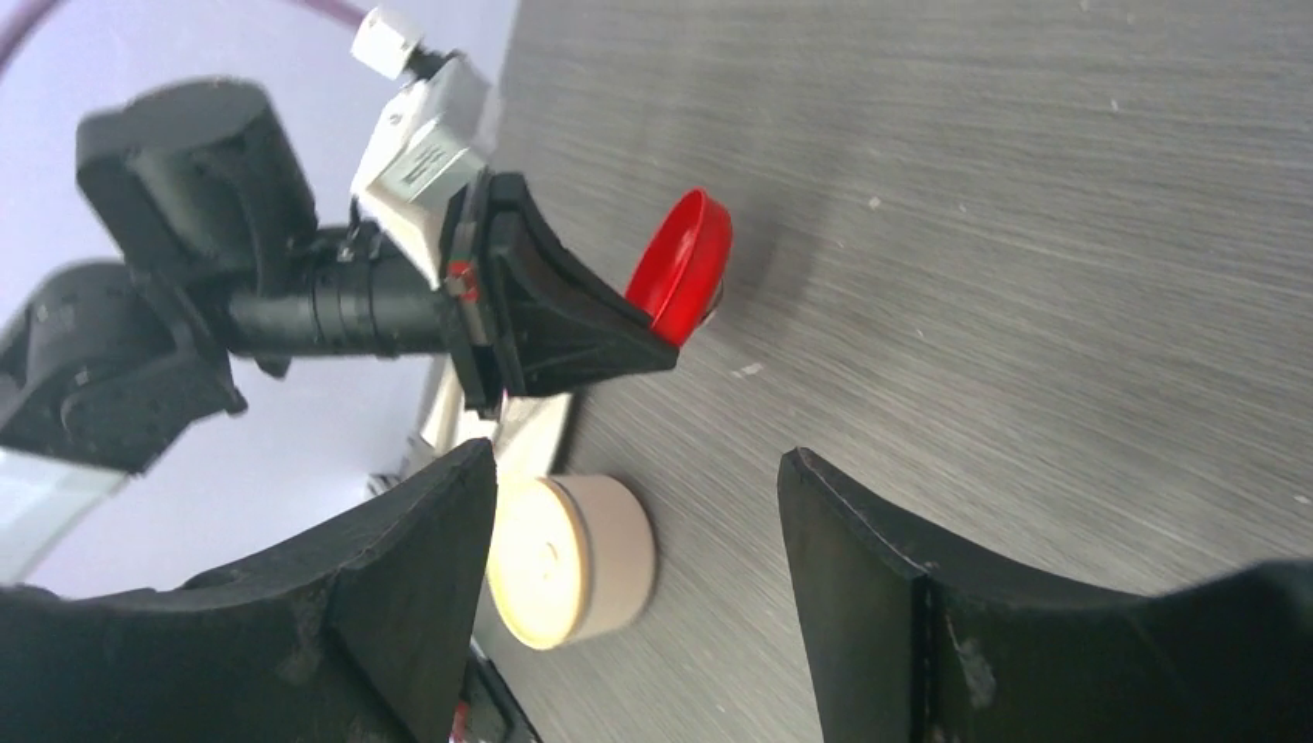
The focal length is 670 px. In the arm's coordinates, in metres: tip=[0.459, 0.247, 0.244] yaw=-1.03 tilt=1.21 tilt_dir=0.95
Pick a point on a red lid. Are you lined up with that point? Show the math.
Red lid: pixel (699, 262)
Spot straight below the gripper: (1002, 470)
Offset right in the image ≈ -0.102 m
Offset up in the image ≈ 0.103 m
Image right, in the arm's axes = (cos(yaw), sin(yaw)) = (cos(-1.03), sin(-1.03)) = (0.515, -0.857)
Image up, in the arm's axes = (-sin(yaw), cos(yaw)) = (0.857, 0.515)
Move = offset right × image right + offset up × image up = -0.102 × (0.515, -0.857) + 0.103 × (0.857, 0.515) = (0.036, 0.140) m
Goal = tip + move = (0.459, 0.247) + (0.036, 0.140) = (0.495, 0.387) m
Distance to move = √(0.036² + 0.140²) = 0.145 m
Lined up (within 0.02 m)? 0.145 ≥ 0.02, so no
